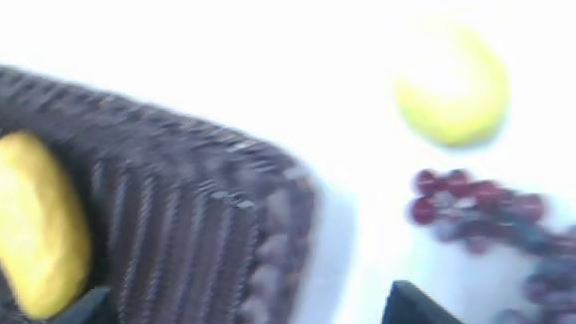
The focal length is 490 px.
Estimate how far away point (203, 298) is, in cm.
34.5
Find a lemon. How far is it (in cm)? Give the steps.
Location: (453, 82)
Edge pixels: (397, 54), (504, 114)
Span in pixels = √((504 − 397)² + (114 − 54)²) = 123 px
Real span ≈ 7.2 cm
Distance from the camera = focal length × real span / span in pixels = 490 × 7.2 / 123 = 28.7 cm
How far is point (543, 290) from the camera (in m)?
0.277
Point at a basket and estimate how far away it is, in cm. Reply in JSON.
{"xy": [206, 272], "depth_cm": 34.3}
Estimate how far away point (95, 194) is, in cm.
35.9
